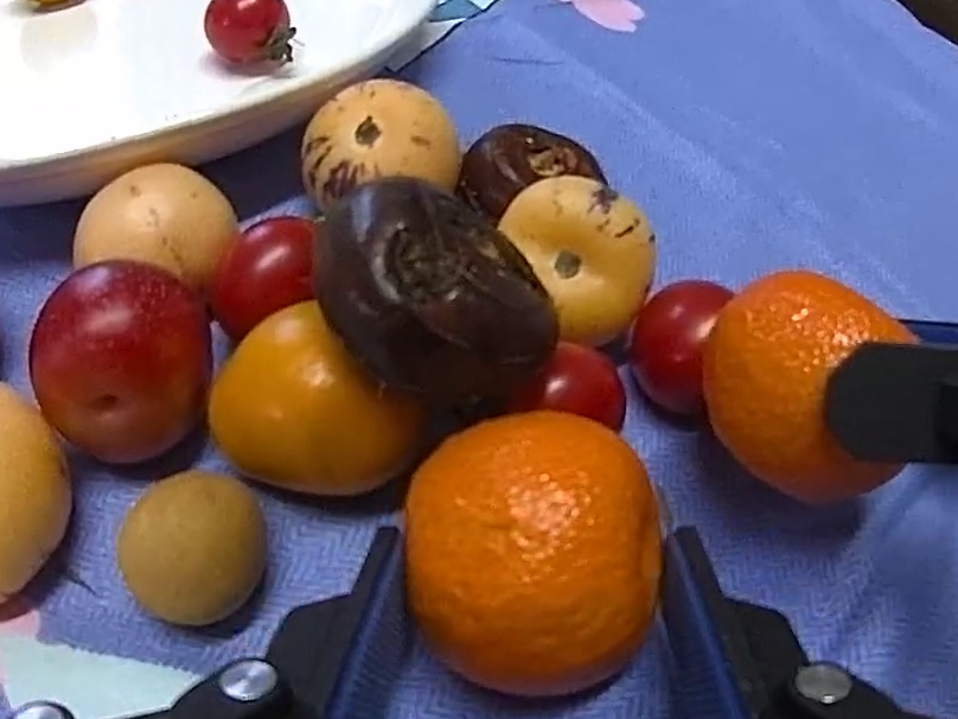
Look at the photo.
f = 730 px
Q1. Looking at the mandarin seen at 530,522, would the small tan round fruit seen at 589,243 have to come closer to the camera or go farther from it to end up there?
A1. closer

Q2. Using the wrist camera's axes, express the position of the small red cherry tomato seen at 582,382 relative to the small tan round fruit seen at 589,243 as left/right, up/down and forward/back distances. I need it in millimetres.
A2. left: 3mm, down: 30mm, back: 17mm

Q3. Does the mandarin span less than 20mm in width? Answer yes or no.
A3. no

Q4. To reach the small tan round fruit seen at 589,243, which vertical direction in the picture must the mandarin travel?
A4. up

